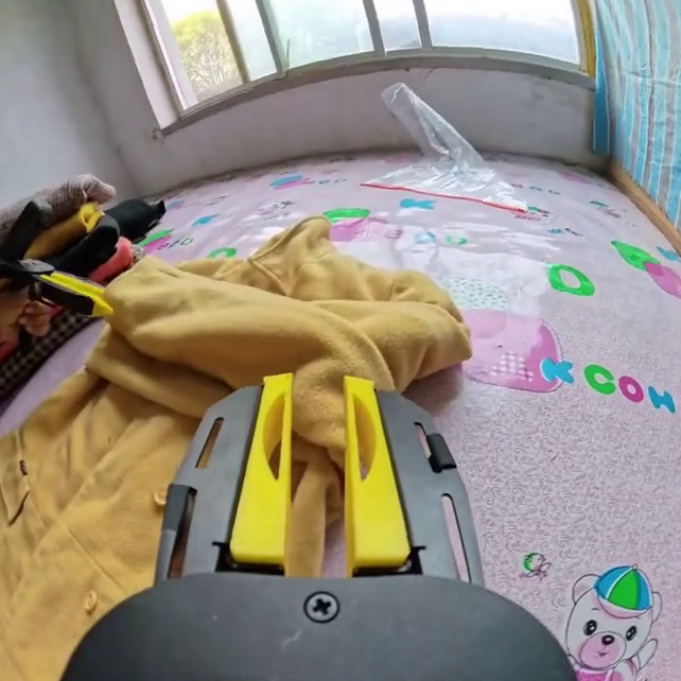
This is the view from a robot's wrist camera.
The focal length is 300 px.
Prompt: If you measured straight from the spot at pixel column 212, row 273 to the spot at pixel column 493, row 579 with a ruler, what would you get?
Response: About 70.6 centimeters

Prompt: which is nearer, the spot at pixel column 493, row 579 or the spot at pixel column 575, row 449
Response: The spot at pixel column 493, row 579

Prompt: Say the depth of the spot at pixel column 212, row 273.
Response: About 61.4 centimeters

